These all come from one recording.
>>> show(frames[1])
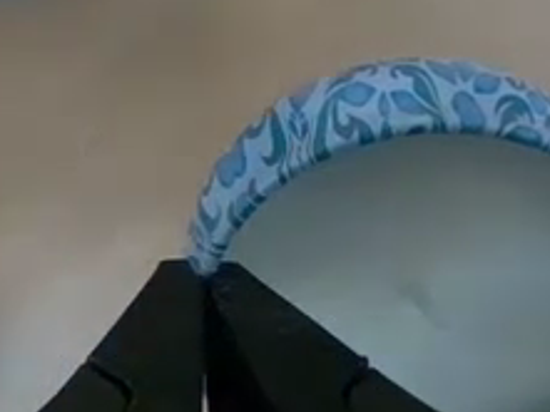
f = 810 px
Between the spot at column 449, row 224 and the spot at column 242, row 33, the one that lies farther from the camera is the spot at column 242, row 33.
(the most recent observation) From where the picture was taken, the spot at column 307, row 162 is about 4.0 inches away.
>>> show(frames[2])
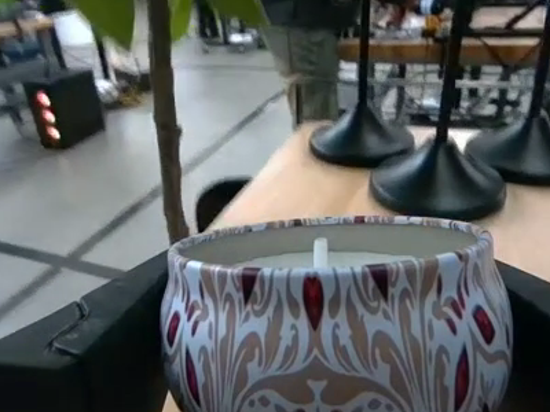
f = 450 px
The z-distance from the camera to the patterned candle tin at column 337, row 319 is 2.4 inches.
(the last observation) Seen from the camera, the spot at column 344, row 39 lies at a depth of 61.2 inches.
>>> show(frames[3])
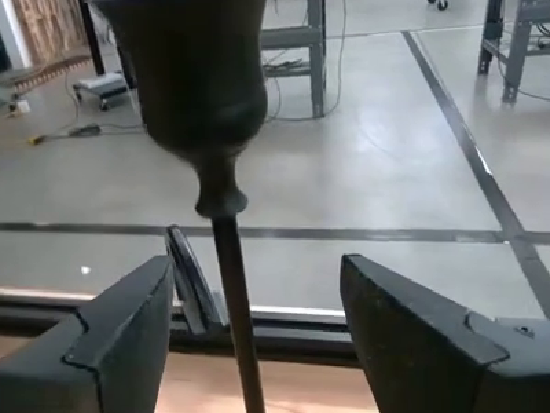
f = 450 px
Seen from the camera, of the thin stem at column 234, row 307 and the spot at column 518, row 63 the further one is the spot at column 518, row 63.
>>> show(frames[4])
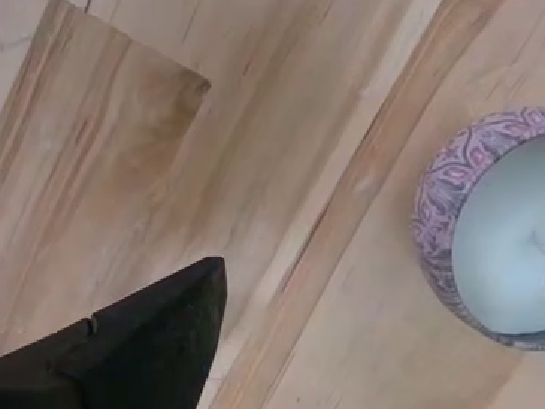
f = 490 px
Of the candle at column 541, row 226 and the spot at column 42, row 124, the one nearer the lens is the candle at column 541, row 226.
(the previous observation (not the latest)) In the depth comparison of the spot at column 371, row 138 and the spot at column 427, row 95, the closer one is the spot at column 371, row 138.
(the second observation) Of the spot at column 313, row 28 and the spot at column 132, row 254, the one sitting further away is the spot at column 132, row 254.
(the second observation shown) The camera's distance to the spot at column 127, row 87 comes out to 159.7 inches.
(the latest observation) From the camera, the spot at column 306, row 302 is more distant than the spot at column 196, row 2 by 1.0 inches.
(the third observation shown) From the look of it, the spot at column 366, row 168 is 88.7 inches from the camera.
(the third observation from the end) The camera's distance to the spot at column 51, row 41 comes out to 140.4 inches.
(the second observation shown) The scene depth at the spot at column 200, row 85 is 183.1 inches.
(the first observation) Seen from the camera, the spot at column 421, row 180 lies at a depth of 4.4 inches.
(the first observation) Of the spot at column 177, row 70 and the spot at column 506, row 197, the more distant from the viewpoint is the spot at column 177, row 70.
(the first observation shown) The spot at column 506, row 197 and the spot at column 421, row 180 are 0.4 inches apart.
